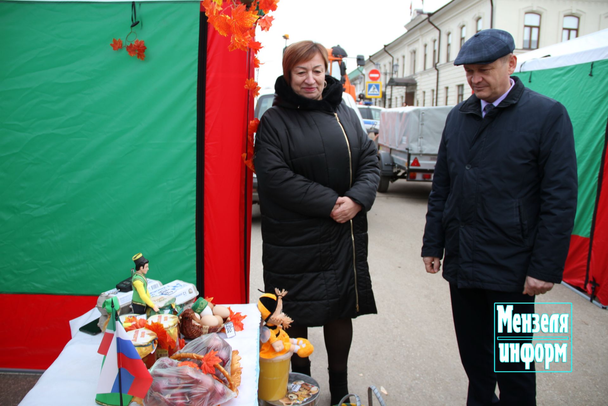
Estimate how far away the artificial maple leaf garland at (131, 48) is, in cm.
251.2
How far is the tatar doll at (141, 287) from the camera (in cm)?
176.3
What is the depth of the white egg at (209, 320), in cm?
177.1
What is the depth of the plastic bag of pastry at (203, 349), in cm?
154.9
